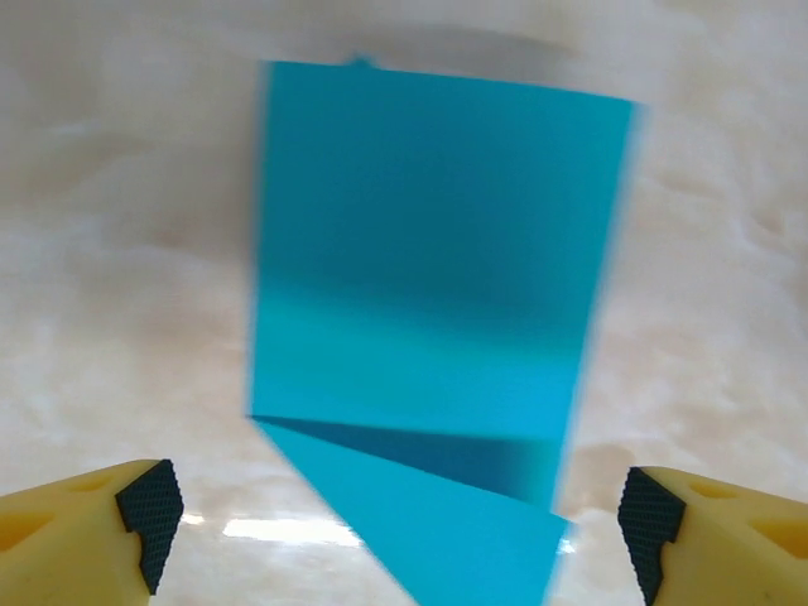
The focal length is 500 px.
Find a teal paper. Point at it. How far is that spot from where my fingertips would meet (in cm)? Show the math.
Where the fingertips would meet: at (400, 488), depth ≈ 9.4 cm
Teal paper: at (436, 208), depth ≈ 15.2 cm
Ahead = object depth - fingertip depth = 15.2 - 9.4 = 5.8 cm
Right of the fingertips ≈ 1.2 cm
Down from the fingertips ≈ -6.4 cm
Straight-line distance = √(ahead² + right² + down²) = √(5.8² + 1.2² + (-6.4)²) = 8.7 cm
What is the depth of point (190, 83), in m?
0.138
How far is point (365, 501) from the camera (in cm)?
15.9
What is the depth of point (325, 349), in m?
0.152
